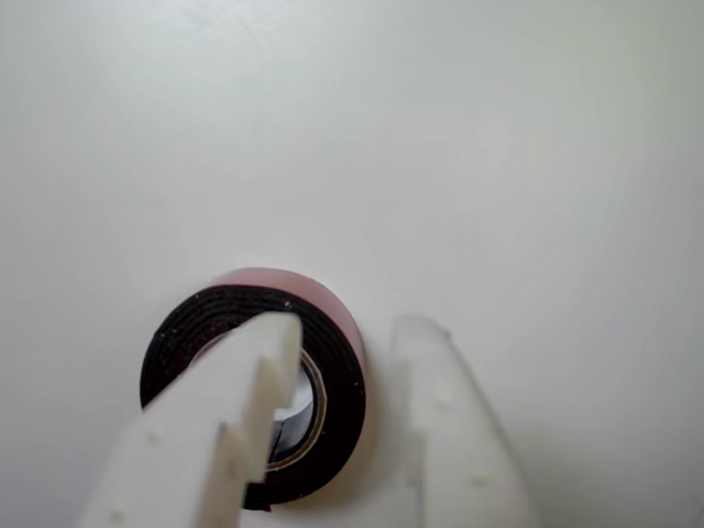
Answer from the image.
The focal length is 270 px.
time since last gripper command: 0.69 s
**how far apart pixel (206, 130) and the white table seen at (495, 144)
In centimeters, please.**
Roughly 15.2 cm.

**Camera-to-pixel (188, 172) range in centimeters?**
Roughly 14.4 cm from the viewpoint.

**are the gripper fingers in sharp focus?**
no, they're blurry

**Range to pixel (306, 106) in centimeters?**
It's about 14.1 cm away.

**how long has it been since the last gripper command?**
it's been 0.69 s since the last gripper command.

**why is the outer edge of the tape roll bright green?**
it isn't green, the outer edge of the roll is a pinkish red.

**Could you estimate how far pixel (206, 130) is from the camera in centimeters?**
14.2 cm from the camera.

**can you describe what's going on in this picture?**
a camera looks down past two pale gripper fingers at a roll of dark tape with a reddish outer layer. the roll lies flat on a plain white surface, and one finger is in front of part of it. the rest of the surface looks empty.

